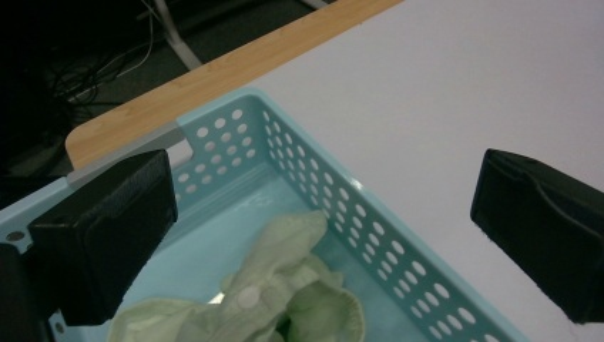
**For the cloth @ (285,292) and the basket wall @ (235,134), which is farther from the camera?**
The basket wall

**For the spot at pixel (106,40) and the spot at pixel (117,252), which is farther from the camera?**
The spot at pixel (106,40)

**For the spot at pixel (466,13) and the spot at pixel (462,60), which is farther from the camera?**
The spot at pixel (466,13)

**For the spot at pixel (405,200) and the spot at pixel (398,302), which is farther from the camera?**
The spot at pixel (405,200)

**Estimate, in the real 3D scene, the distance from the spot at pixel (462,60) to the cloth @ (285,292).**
Approx. 357 mm

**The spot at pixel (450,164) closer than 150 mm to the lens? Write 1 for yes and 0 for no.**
0

